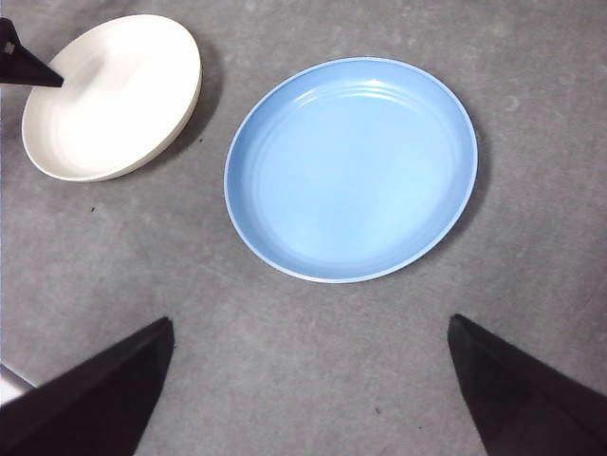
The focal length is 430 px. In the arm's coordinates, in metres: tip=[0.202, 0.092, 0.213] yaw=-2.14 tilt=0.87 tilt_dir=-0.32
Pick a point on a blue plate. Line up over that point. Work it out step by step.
Blue plate: at (351, 170)
Spot straight below the gripper: (391, 395)
Gap right in the picture ~ -0.018 m
Gap up in the picture ~ 0.173 m
Picture right, in the arm's axes = (cos(yaw), sin(yaw)) = (cos(-2.14), sin(-2.14)) = (-0.539, -0.842)
Picture up, in the arm's axes = (-sin(yaw), cos(yaw)) = (0.842, -0.539)
Move = gap right * picture right + gap up * picture up = -0.018 * (-0.539, -0.842) + 0.173 * (0.842, -0.539) = (0.155, -0.078) m
Goal = tip + move = (0.202, 0.092) + (0.155, -0.078) = (0.357, 0.014) m
Distance to move = sqrt(0.155**2 + (-0.078)**2) = 0.174 m
Lined up before moving (within 0.02 m)? 0.174 >= 0.02, so no
